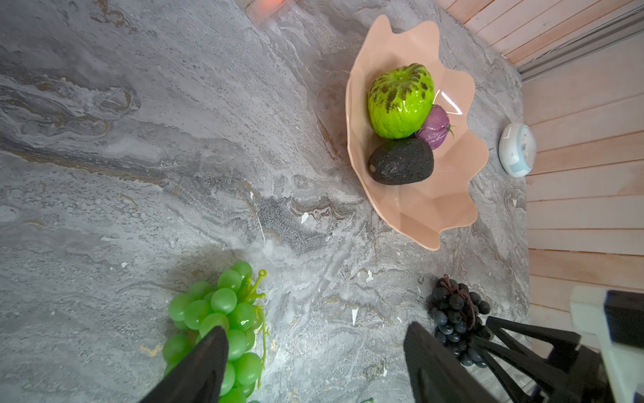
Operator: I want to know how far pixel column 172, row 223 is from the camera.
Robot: 0.191 m
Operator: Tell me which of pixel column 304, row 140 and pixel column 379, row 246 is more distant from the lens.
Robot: pixel column 379, row 246
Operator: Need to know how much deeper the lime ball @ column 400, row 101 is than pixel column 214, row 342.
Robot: 0.155 m
